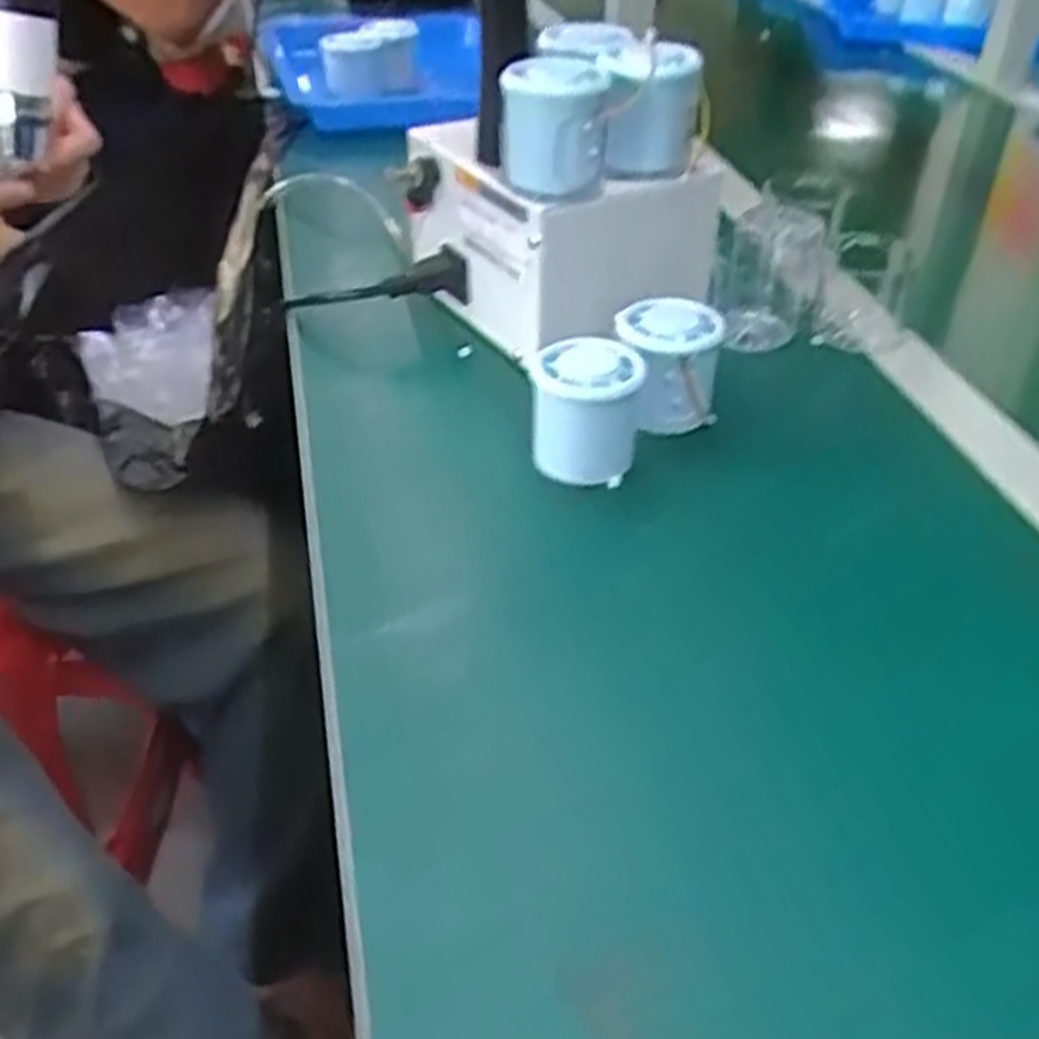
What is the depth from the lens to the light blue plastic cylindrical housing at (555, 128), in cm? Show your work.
Edges: (555, 56), (555, 200)
Physical size across the line of sight ≈ 7.9 cm
Size in the image = 200 - 56 = 144 px
Focal length ≈ 1080 px
Depth = focal length × physical size / size in the image = 1080 × 7.9 / 144 = 59.2 cm
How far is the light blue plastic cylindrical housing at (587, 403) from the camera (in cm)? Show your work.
Edges: (587, 336), (587, 486)
Physical size across the line of sight ≈ 7.8 cm
Size in the image = 486 - 336 = 150 px
Depth = focal length × physical size / size in the image = 1080 × 7.8 / 150 = 56.2 cm
